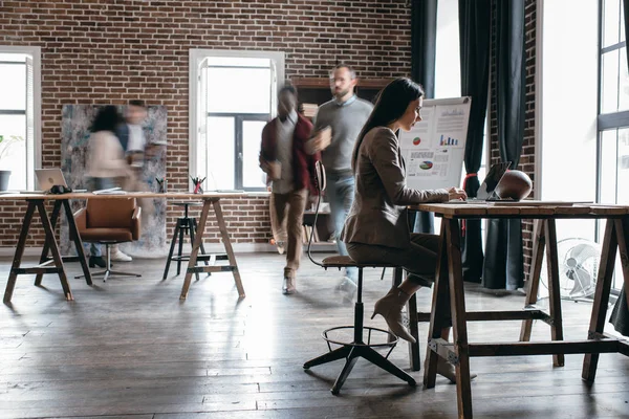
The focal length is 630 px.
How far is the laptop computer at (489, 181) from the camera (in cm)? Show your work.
Endpoints: (509, 161), (482, 199)
True size ≈ 21.6 cm
Size in the image = √((509 - 482)² + (199 - 161)²) = 47 px
Distance from the camera = focal length · true size / size in the image = 630 · 21.6 / 47 = 289.5 cm
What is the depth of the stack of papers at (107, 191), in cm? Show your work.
Endpoints: (92, 192), (127, 192)
True size ≈ 27.3 cm
Size in the image = 127 - 92 = 35 px
Distance from the camera = focal length · true size / size in the image = 630 · 27.3 / 35 = 491.4 cm
